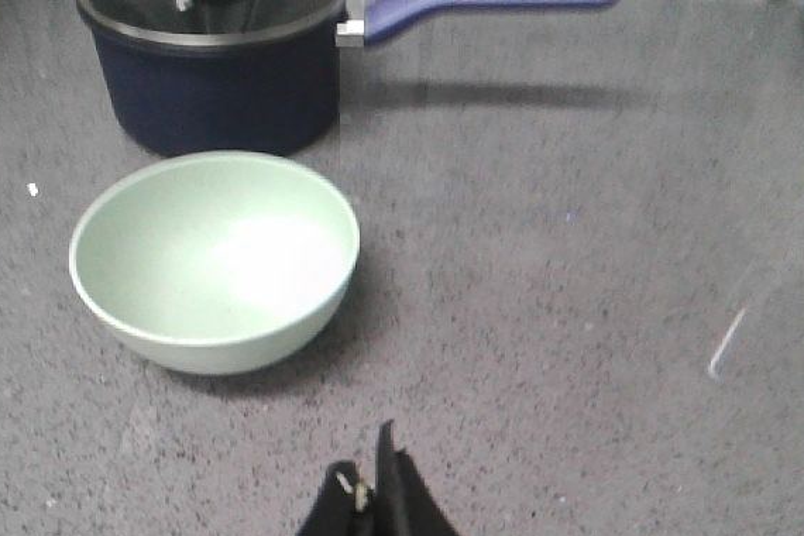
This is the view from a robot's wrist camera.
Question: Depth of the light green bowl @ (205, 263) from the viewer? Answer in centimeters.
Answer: 39.2cm

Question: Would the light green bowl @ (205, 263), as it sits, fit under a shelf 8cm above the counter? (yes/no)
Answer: yes

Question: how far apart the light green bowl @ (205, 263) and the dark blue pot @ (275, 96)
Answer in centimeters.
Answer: 11.7cm

